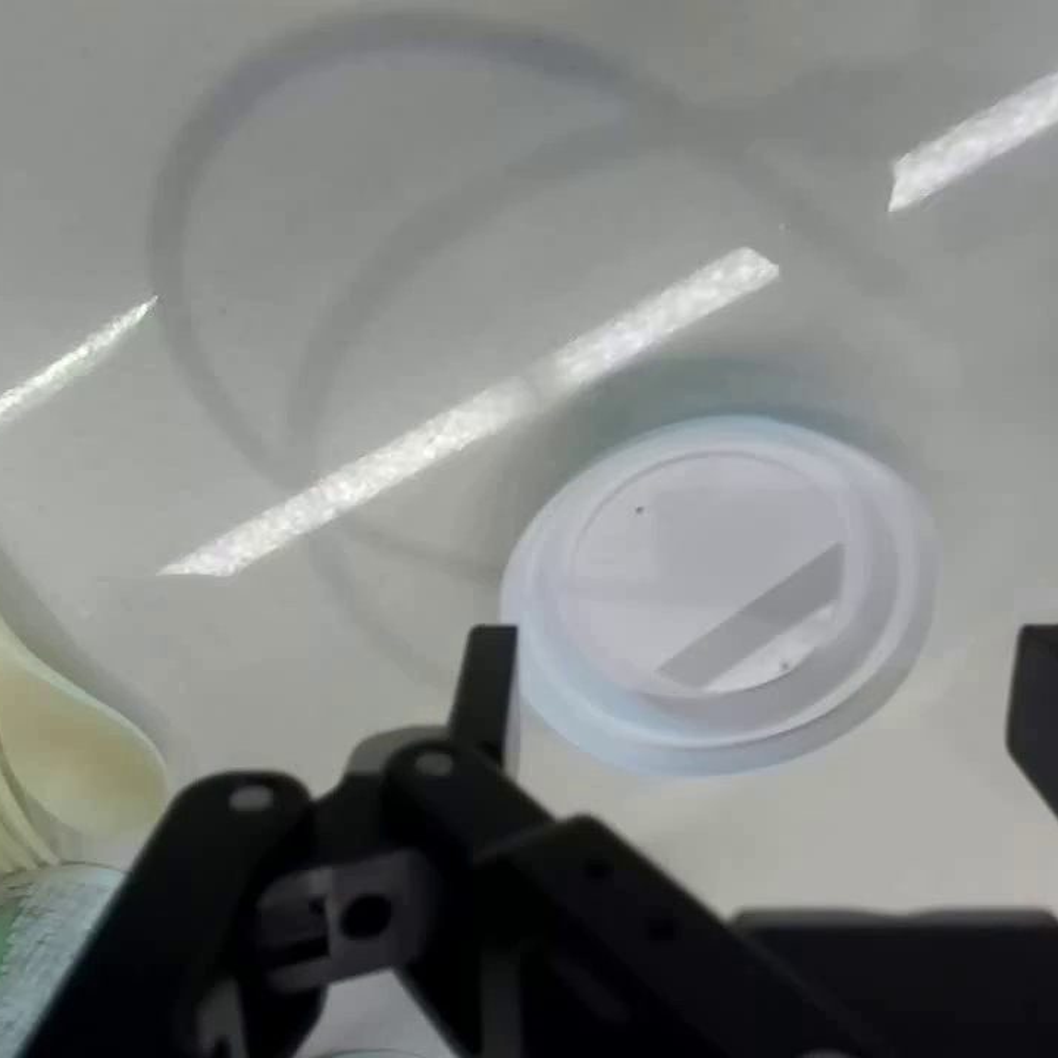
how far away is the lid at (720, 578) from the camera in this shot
24.5 cm
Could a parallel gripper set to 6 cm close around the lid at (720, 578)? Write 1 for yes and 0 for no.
0
